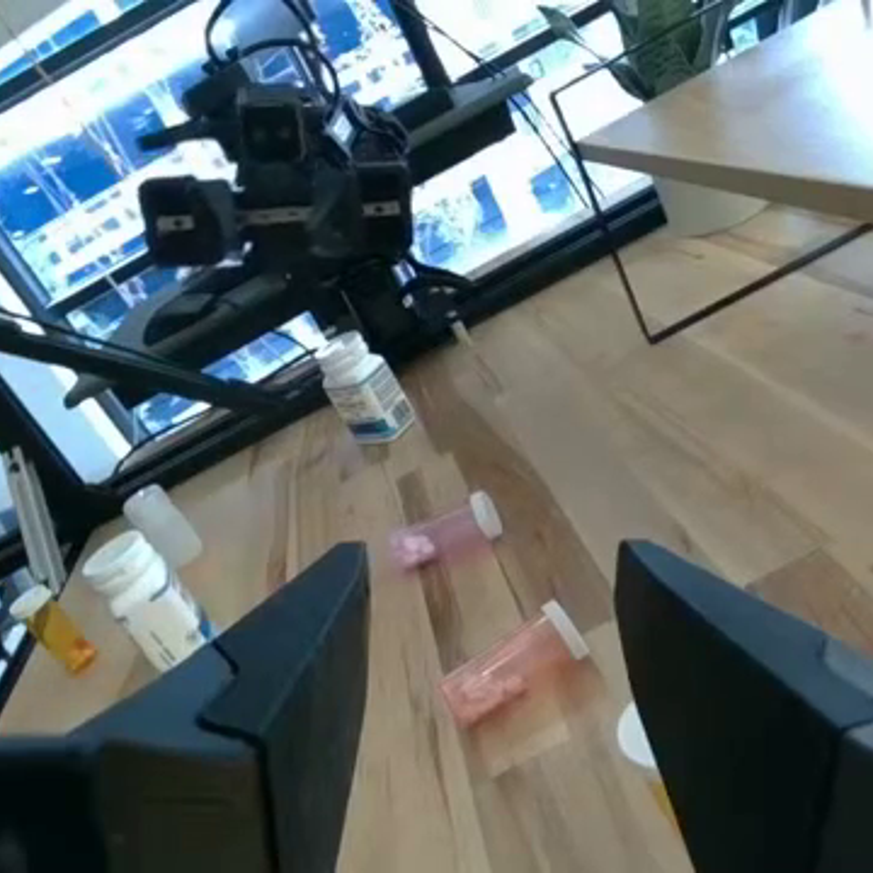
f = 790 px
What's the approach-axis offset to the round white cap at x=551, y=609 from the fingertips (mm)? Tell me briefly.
Around 195 mm to go.
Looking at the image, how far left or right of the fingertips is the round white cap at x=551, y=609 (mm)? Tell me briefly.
I'd say 40 mm right.
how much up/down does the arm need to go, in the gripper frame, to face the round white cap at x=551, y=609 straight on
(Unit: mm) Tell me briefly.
Offset is 132 mm down.
